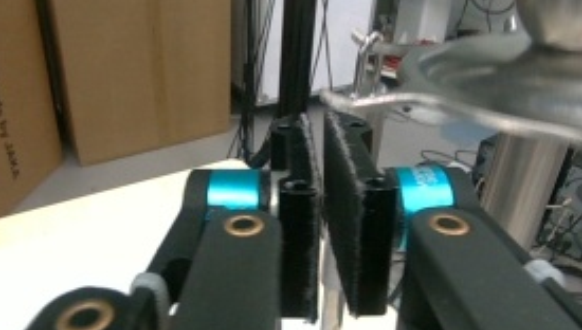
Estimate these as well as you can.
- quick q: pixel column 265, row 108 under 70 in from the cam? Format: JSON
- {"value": false}
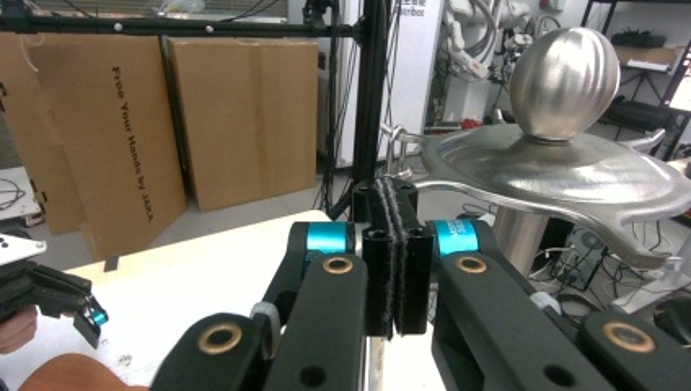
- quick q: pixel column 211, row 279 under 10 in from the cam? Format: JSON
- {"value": false}
